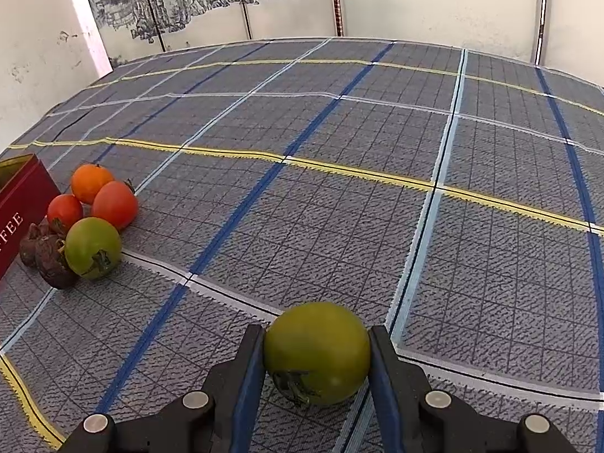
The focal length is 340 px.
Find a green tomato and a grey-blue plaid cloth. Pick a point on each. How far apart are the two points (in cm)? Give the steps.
Green tomato: at (316, 352), depth ~ 10.1 cm
Grey-blue plaid cloth: at (484, 203), depth ~ 18.1 cm
Difference across the image ~ 11.4 cm
Depth difference = 18.1 - 10.1 = 8.0 cm
Distance = sqrt(difference across the image**2 + depth difference**2) = sqrt(11.4**2 + 8.0**2) = 13.9 cm
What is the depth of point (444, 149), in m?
0.22
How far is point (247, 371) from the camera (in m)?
0.09
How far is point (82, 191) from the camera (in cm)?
21.0
